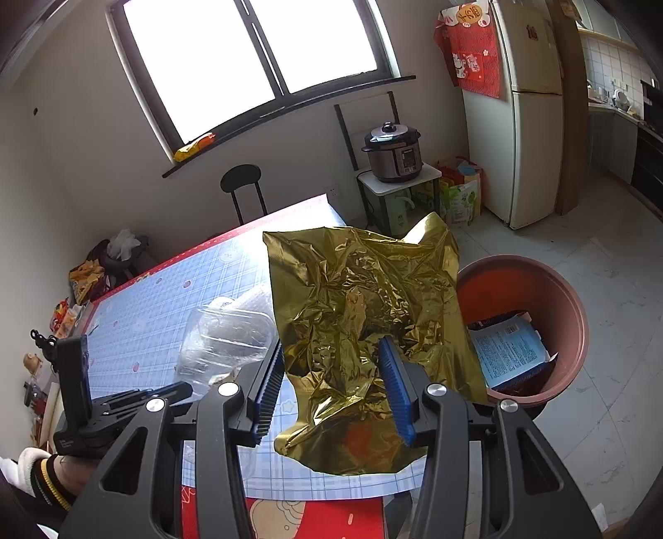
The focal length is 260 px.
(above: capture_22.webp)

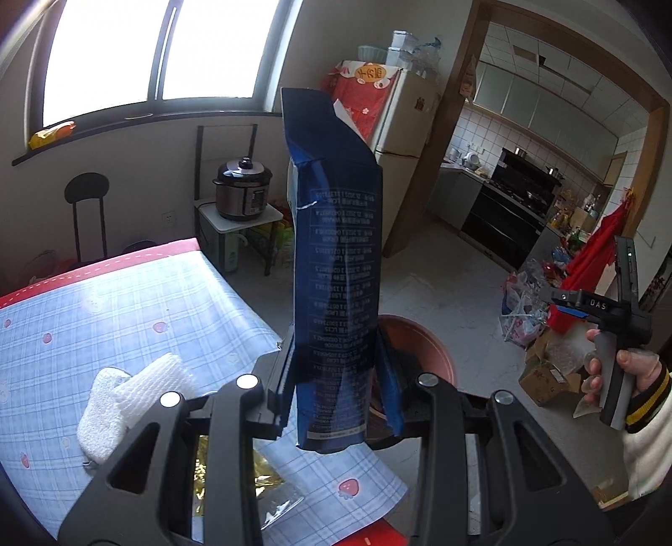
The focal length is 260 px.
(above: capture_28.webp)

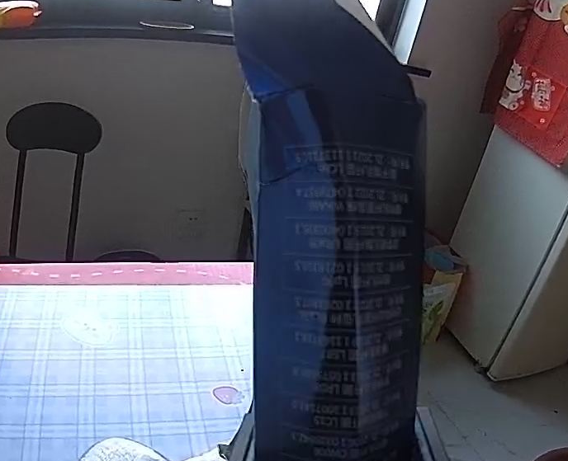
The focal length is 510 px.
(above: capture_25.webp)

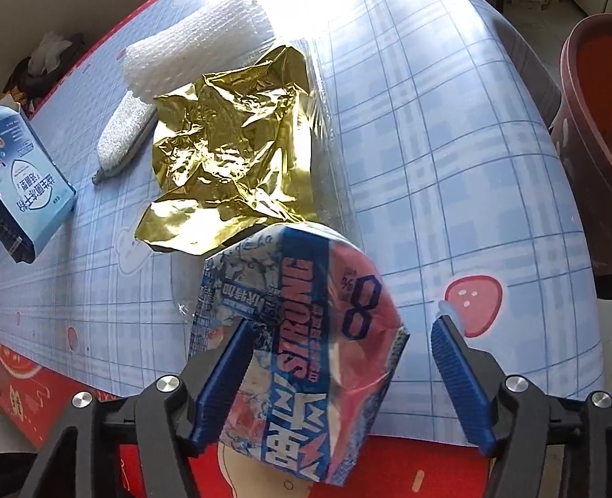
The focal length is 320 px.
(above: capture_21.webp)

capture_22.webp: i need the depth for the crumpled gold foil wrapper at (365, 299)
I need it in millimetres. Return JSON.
{"value_mm": 127}

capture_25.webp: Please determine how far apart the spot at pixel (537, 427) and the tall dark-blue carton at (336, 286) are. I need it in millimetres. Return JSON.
{"value_mm": 1763}

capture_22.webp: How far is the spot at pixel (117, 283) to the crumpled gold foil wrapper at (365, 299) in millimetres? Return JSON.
{"value_mm": 1551}

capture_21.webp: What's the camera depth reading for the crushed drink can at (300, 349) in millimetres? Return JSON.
{"value_mm": 108}

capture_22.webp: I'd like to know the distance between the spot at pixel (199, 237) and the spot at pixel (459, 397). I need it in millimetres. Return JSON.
{"value_mm": 1663}

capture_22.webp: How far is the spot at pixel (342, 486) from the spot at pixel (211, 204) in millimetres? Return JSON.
{"value_mm": 1501}

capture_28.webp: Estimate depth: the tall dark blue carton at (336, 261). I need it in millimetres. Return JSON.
{"value_mm": 93}

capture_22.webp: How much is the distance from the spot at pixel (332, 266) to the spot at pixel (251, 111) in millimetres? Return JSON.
{"value_mm": 1472}

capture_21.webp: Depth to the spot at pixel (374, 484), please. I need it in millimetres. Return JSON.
{"value_mm": 127}

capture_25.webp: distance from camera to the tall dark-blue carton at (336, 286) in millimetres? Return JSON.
{"value_mm": 90}

